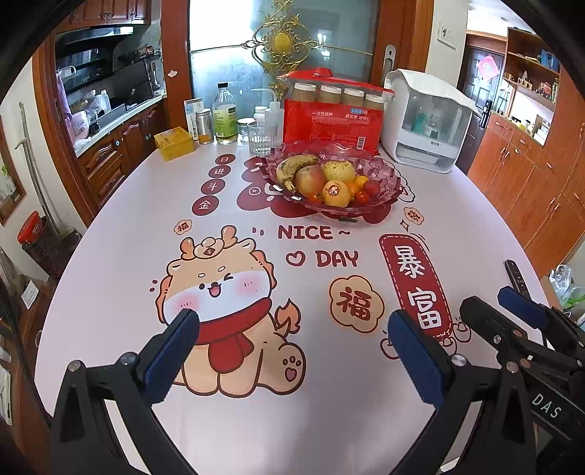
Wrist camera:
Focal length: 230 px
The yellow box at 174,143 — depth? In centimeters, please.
54.5 centimeters

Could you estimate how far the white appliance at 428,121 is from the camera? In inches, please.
19.4 inches

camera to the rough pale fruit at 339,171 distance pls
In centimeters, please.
42.8 centimeters

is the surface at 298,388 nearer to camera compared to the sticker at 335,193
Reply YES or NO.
YES

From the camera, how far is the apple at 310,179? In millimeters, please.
403 millimeters

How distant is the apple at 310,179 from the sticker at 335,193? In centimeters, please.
5.6 centimeters

